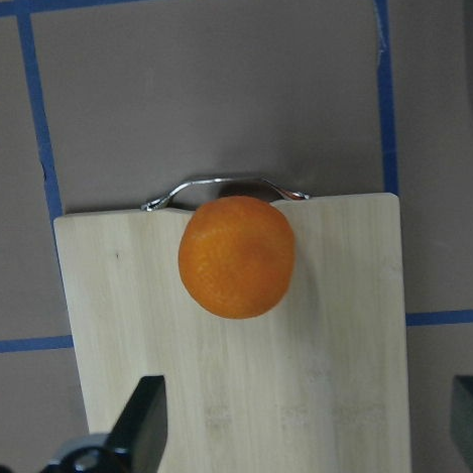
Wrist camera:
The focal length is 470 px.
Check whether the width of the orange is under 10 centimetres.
Yep
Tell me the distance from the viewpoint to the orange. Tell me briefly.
Looks like 24.8 centimetres.
